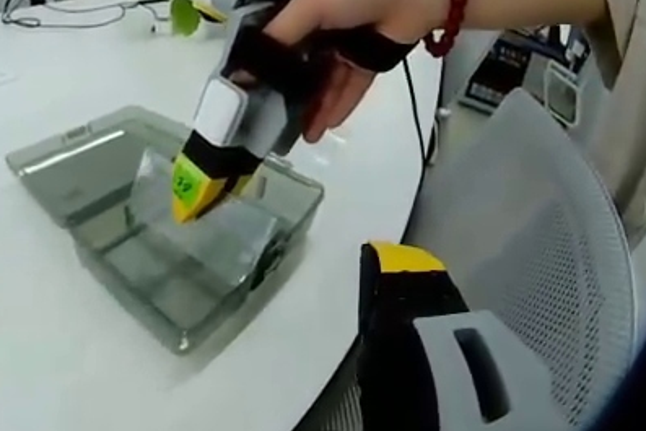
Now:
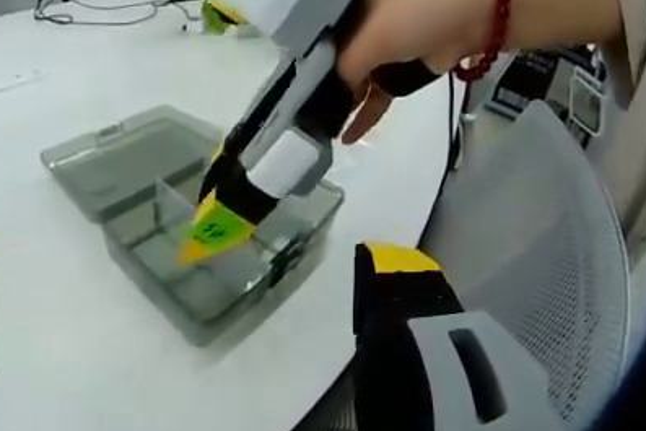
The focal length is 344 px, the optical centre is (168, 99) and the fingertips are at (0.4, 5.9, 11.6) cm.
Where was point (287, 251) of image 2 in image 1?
[267, 251]
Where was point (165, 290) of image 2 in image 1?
[140, 297]
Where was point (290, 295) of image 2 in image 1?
[271, 298]
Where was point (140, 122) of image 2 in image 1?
[108, 123]
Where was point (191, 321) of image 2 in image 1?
[170, 328]
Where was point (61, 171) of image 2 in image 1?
[28, 175]
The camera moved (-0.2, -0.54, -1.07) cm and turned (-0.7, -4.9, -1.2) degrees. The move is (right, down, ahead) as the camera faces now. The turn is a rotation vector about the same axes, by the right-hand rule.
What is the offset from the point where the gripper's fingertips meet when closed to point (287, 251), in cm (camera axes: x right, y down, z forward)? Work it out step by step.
In image 1: (267, 251)
Lens distortion: too large to triangulate
Depth ≈ 19.8 cm
Right of the camera ≈ 7.7 cm
Down from the camera ≈ 9.9 cm
Offset = (right, down, depth) - fingertips = (7.7, 9.9, 19.8) - (0.4, 5.9, 11.6) = (7.3, 4.0, 8.2) cm
Would the fingertips close on that exact spot? no
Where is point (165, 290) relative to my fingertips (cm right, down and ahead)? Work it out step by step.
In image 1: (140, 297)
Lens distortion: too large to triangulate
Depth ≈ 17.8 cm
Right of the camera ≈ -0.2 cm
Down from the camera ≈ 11.1 cm
Offset = (right, down, depth) - fingertips = (-0.2, 11.1, 17.8) - (0.4, 5.9, 11.6) = (-0.6, 5.2, 6.2) cm
Would the fingertips close on that exact spot? no
